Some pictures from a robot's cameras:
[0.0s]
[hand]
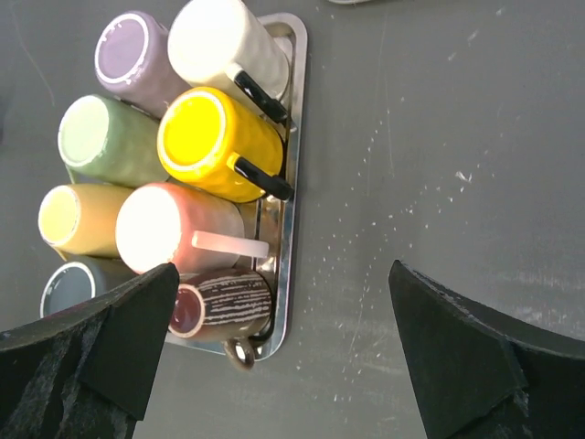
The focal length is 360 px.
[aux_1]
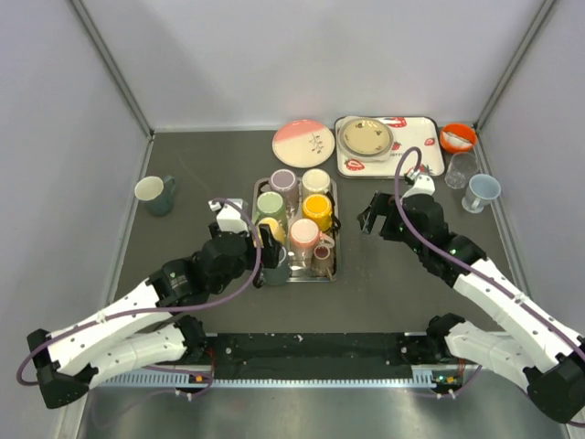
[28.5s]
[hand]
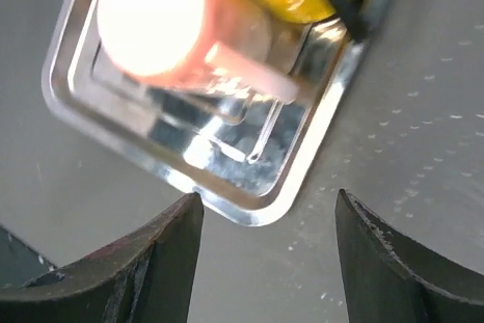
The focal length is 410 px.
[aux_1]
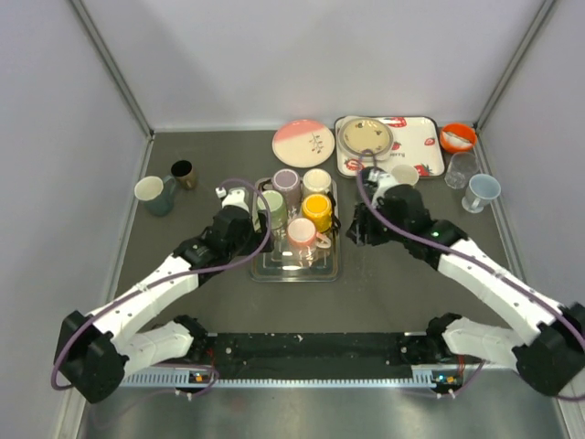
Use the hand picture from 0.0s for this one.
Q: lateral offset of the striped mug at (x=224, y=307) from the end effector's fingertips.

About 5.0 cm to the left, I think.

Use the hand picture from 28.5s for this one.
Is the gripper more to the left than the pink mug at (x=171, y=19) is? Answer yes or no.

no

